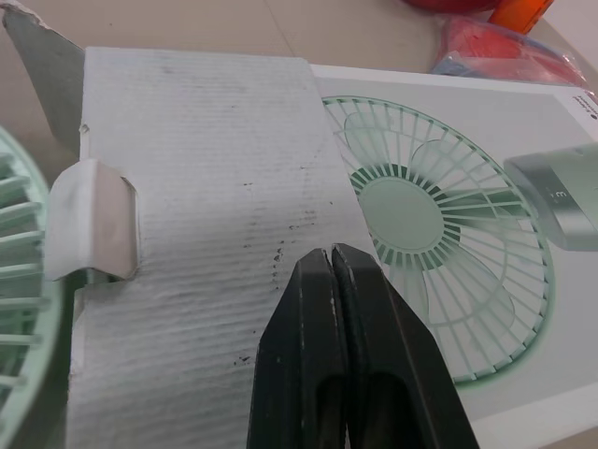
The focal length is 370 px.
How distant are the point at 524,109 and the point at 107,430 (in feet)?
0.674

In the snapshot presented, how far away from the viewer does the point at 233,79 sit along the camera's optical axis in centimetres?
13.0

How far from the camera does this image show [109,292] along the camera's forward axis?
87mm

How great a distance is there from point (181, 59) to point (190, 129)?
3.0cm

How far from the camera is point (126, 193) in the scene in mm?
99

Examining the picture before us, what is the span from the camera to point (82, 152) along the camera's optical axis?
102 millimetres

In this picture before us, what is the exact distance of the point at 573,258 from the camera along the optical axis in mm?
128

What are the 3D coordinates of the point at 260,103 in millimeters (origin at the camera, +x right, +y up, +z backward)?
(-14, 43, -129)

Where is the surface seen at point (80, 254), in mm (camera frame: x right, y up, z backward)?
(-48, -7, -79)

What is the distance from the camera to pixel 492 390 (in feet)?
0.311

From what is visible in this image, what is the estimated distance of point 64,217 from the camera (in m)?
0.085

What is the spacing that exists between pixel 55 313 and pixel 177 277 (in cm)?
3.7

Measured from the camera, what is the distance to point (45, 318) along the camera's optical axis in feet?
0.322

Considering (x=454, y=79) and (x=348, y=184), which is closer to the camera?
(x=348, y=184)

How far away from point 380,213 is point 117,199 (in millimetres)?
77

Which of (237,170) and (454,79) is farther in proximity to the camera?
(454,79)

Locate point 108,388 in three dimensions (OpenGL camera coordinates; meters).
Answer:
(-0.042, -0.036, -0.078)

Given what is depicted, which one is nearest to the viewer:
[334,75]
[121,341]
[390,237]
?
[121,341]

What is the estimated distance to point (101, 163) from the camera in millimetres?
95

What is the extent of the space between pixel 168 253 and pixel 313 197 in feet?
0.153

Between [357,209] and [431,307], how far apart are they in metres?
0.037

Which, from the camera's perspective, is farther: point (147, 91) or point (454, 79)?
point (454, 79)

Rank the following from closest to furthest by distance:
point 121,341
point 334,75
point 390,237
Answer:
1. point 121,341
2. point 390,237
3. point 334,75
